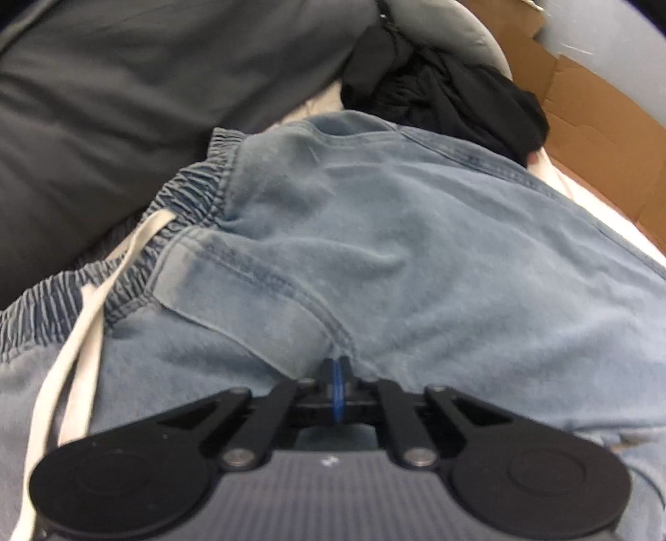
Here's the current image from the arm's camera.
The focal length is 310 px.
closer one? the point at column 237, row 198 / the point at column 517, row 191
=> the point at column 237, row 198
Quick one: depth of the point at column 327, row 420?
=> 95 mm
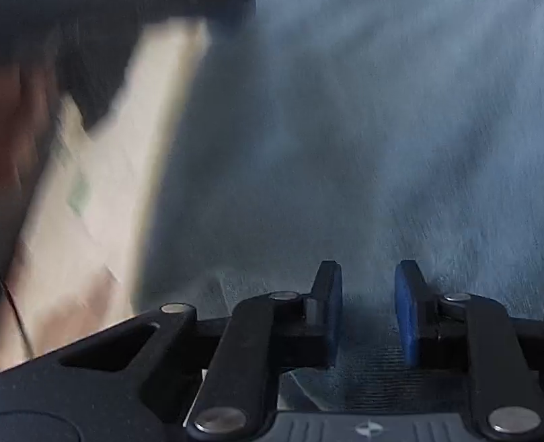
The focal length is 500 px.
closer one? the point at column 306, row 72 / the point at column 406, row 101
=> the point at column 406, row 101
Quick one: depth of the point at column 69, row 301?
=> 501 mm
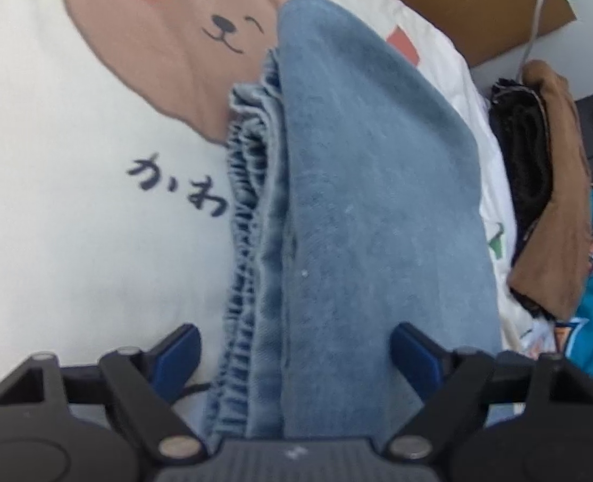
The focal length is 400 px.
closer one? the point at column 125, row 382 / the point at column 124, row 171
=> the point at column 125, row 382
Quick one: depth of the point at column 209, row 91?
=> 188 mm
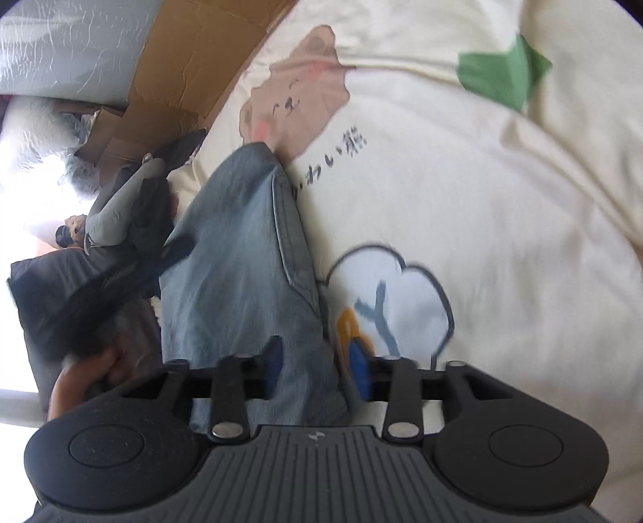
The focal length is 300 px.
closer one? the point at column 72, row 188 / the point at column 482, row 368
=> the point at column 482, row 368
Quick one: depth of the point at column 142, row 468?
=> 40 mm
